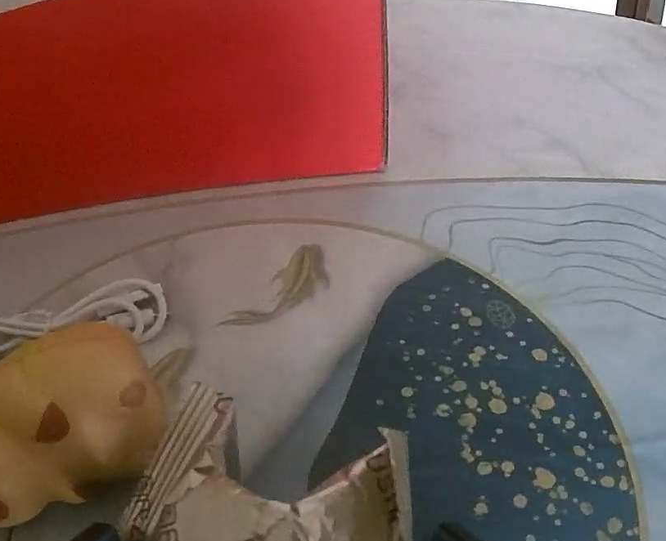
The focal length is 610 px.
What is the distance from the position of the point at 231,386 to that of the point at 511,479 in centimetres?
9.3

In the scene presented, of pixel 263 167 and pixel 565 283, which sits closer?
pixel 565 283

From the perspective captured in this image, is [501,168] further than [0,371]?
Yes

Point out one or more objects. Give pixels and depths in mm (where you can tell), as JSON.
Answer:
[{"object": "red box", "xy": [103, 104], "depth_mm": 235}, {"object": "white cable", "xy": [102, 306]}, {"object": "yellow toy", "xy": [44, 431], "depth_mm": 137}]

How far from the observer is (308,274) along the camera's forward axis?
231mm

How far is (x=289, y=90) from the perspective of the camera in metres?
0.244

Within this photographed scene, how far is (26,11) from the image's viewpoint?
0.198 m

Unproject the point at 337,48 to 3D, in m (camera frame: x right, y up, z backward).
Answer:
(0.003, 0.089, -0.233)

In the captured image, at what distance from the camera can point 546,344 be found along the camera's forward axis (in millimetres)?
203

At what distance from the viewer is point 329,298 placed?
221 millimetres

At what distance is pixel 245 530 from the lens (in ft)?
0.361

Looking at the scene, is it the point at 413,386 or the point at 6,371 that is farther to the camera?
the point at 413,386

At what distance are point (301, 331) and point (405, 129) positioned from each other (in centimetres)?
14.7

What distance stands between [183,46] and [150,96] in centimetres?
2.7

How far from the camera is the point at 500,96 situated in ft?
1.120

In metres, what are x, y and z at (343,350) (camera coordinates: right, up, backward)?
(0.003, -0.027, -0.203)

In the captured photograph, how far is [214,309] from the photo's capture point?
0.219 m

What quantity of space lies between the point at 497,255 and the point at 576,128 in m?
0.131
